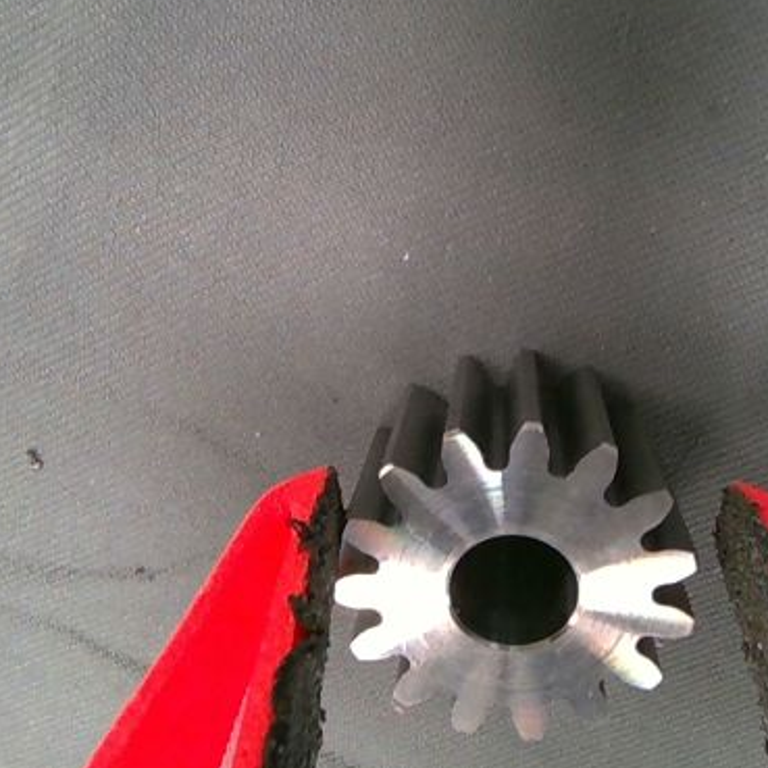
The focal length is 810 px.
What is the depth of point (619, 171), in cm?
10.3
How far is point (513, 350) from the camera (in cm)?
11.0
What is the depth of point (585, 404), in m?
0.099
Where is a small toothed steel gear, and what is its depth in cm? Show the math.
Pixel: (519, 558)
Opposite edges: (431, 392), (569, 702)
Apparent size = sqrt((569 - 431)^2 + (702 - 392)^2) = 339 px
Physical size: about 4.2 cm
Distance = focal length * physical size / apparent size = 810 * 4.2 / 339 = 10.0 cm
